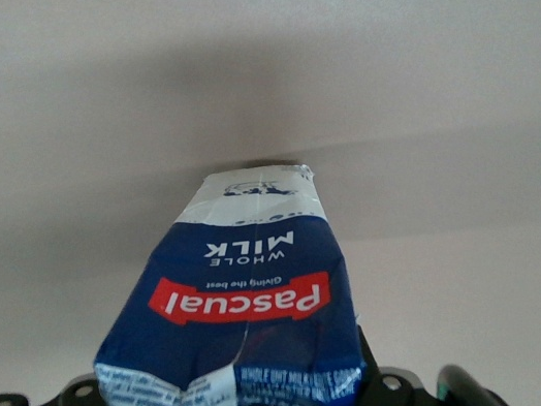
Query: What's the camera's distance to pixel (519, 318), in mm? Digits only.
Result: 343
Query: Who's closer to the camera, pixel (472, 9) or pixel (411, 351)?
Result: pixel (472, 9)
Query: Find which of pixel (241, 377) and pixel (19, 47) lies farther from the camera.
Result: pixel (19, 47)
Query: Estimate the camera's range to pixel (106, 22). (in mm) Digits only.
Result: 253
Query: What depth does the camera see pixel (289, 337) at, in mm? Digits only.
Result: 107
